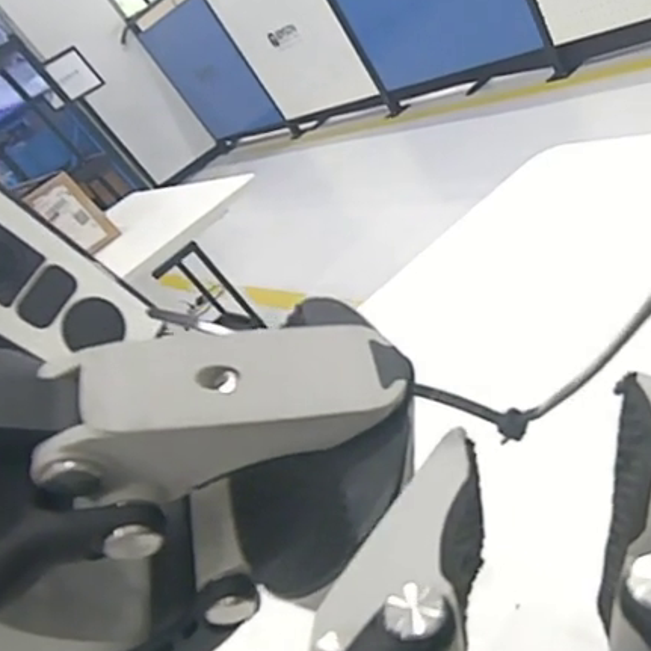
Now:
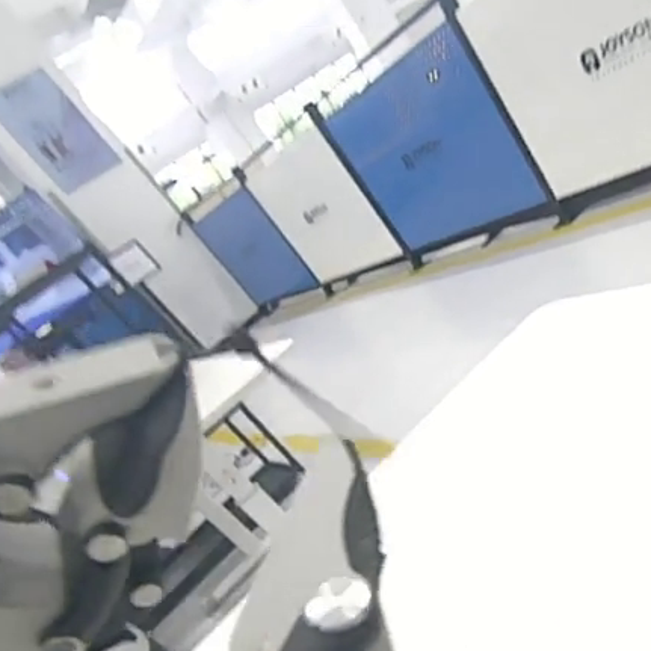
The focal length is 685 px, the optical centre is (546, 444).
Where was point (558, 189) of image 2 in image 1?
[557, 34]
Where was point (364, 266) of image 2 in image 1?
[335, 105]
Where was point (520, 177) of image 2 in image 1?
[516, 14]
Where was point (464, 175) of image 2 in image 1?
[452, 6]
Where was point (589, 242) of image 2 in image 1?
[589, 99]
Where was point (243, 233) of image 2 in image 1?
[199, 51]
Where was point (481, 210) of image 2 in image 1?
[468, 52]
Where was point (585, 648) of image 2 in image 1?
[588, 534]
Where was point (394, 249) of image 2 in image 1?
[370, 89]
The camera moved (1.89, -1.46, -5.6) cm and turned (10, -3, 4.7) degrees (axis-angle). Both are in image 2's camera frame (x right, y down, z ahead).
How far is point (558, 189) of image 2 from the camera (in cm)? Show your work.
Match in image 1: (557, 34)
Lens distortion: small
Without the rotation = (557, 34) rotated by (-10, 3, -4.7) degrees = (564, 181)
Parallax in y = 181 - 189 = -8 px, too small to triangulate
Depth ≈ 289.5 cm
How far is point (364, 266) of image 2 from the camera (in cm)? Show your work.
Match in image 1: (335, 105)
Lens distortion: small
Without the rotation = (335, 105) rotated by (-10, 3, -4.7) degrees = (366, 262)
Parallax in y = 262 - 266 = -4 px, too small to triangulate
Depth ≈ 385.1 cm
